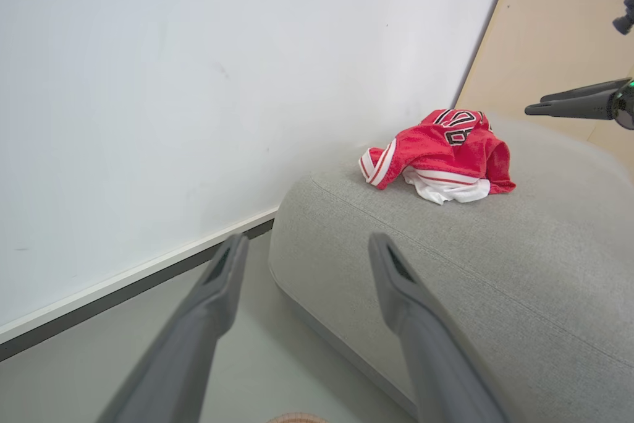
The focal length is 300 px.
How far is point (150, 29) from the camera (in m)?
0.414
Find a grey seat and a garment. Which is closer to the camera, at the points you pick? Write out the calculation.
Grey seat: at (531, 260), depth ≈ 35.7 cm
Garment: at (448, 154), depth ≈ 42.2 cm
Compare the depths: 35.7 < 42.2
Closer: grey seat
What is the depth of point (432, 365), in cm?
6.2
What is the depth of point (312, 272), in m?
0.491
